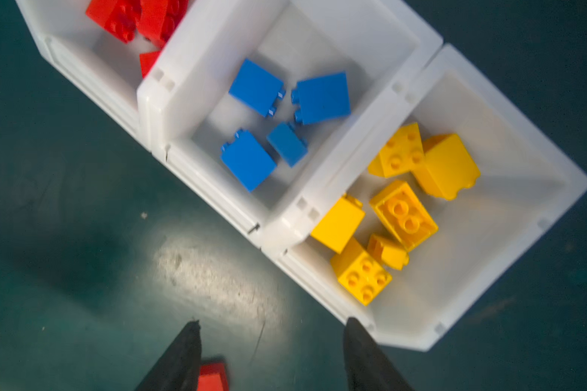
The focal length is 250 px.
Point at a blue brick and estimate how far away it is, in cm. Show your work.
Location: (256, 88)
Endpoints: (237, 75), (276, 100)
Span in pixels = sqrt((276 - 237)**2 + (100 - 75)**2) = 46 px
Actual span ~ 3.9 cm
Distance from the camera = focal length * actual span / span in pixels = 250 * 3.9 / 46 = 21.2 cm
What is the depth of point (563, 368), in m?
0.246
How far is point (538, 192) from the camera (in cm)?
17.0
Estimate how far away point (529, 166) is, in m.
0.171
